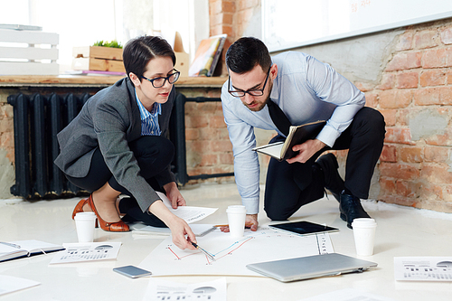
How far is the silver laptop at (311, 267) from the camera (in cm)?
127.2
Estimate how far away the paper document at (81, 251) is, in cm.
150.4
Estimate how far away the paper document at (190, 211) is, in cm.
167.6
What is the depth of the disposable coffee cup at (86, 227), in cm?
163.1
